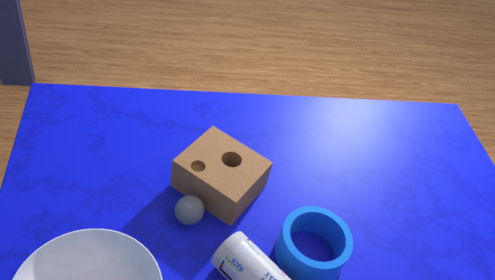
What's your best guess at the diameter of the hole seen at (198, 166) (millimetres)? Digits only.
21

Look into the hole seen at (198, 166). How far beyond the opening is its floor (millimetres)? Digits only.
9

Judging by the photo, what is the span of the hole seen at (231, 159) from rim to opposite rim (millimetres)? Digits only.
30

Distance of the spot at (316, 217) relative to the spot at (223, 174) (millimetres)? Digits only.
143

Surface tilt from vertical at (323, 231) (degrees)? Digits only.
0

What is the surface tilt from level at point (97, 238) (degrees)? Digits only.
74

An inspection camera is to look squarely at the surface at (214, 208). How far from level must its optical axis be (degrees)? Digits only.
0

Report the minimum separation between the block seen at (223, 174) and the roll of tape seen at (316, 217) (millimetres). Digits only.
63

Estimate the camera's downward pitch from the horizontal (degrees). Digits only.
46

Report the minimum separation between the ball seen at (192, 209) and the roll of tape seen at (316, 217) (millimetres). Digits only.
108

